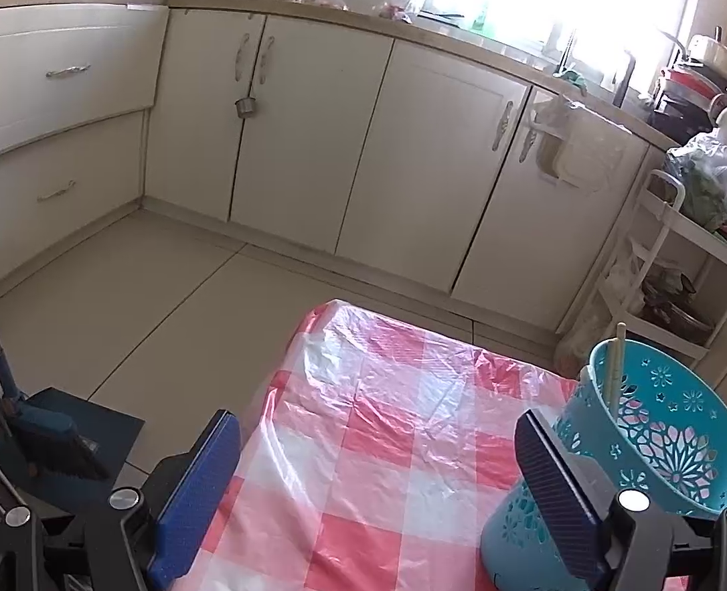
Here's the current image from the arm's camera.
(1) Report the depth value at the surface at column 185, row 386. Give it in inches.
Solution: Close to 32.1 in.
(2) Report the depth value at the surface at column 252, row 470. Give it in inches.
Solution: Close to 9.8 in.
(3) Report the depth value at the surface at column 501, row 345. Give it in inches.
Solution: Close to 48.0 in.
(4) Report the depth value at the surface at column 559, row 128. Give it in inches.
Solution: Close to 33.1 in.
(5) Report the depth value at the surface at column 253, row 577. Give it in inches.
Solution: Close to 7.5 in.
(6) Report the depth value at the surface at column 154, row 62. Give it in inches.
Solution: Close to 39.7 in.
